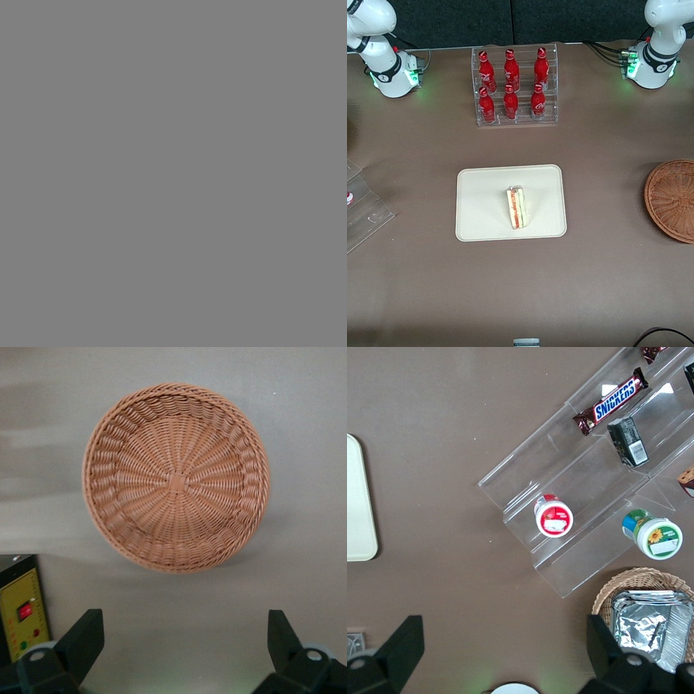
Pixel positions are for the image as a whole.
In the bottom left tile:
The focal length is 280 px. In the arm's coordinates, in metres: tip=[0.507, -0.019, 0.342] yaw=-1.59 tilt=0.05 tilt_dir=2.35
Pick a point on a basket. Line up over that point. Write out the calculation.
Basket: at (176, 477)
Where the gripper would land: (206, 516)
Gap right in the picture: about -0.050 m
Gap up in the picture: about 0.067 m
Picture right, in the arm's axes = (cos(yaw), sin(yaw)) = (cos(-1.59), sin(-1.59)) = (-0.019, -1.000)
Picture up, in the arm's axes = (-sin(yaw), cos(yaw)) = (1.000, -0.019)
Move = gap right * picture right + gap up * picture up = -0.050 * (-0.019, -1.000) + 0.067 * (1.000, -0.019) = (0.068, 0.049) m
Target = tip + move = (0.507, -0.019) + (0.068, 0.049) = (0.575, 0.030) m
Distance to move = sqrt(0.068^2 + 0.049^2) = 0.084 m
Lined up before the move (within 0.02 m)? 0.084 >= 0.02, so no
